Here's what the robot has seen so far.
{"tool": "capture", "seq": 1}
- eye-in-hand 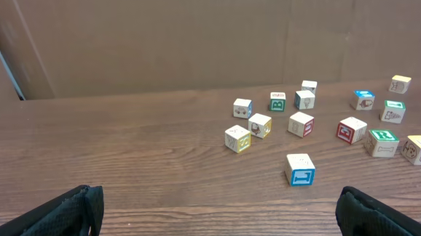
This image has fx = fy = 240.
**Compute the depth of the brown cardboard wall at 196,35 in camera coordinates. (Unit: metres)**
around 0.583 m

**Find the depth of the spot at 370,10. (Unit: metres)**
around 0.532 m

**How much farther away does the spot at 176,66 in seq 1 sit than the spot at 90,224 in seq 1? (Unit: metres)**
around 0.536 m

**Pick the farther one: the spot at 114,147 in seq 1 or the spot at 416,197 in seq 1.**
the spot at 114,147 in seq 1

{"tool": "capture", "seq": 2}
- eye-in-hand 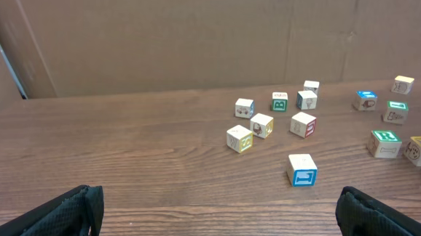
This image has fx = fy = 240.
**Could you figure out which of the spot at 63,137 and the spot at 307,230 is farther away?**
the spot at 63,137

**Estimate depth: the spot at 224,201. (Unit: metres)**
around 0.304 m

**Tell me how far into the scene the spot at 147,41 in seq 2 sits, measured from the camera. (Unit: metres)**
around 0.600 m

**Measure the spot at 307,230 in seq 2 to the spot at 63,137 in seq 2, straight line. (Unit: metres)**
around 0.452 m

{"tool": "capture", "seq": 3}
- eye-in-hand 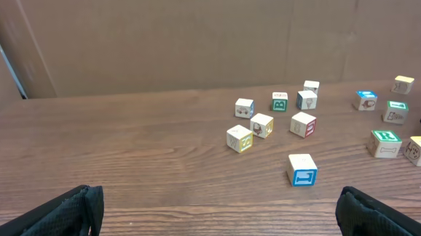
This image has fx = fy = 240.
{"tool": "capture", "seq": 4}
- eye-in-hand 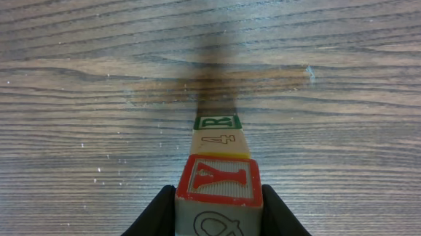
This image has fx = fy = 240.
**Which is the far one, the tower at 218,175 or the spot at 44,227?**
the spot at 44,227

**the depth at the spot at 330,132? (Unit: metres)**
around 0.172 m

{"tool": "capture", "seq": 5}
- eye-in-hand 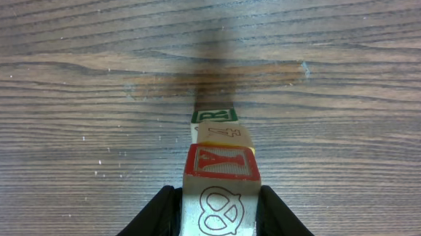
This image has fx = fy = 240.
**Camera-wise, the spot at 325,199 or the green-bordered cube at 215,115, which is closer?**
the green-bordered cube at 215,115

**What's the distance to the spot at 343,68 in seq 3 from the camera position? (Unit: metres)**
around 0.601 m

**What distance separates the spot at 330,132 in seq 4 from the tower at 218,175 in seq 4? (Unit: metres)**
around 0.118 m

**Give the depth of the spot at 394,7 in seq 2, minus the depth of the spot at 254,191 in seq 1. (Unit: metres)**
0.209 m

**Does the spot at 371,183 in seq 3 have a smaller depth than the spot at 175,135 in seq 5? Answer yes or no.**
no

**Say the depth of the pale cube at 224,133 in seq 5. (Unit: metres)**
around 0.134 m

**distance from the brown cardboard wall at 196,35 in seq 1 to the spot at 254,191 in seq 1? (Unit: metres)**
around 0.414 m

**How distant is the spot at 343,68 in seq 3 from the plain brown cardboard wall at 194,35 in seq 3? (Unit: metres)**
around 0.387 m

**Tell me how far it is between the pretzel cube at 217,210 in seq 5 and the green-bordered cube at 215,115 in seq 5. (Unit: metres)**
around 0.079 m

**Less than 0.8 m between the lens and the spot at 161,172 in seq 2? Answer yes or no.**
yes

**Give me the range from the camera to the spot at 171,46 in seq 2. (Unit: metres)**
around 0.603 m

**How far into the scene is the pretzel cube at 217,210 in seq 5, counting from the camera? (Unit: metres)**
around 0.093 m

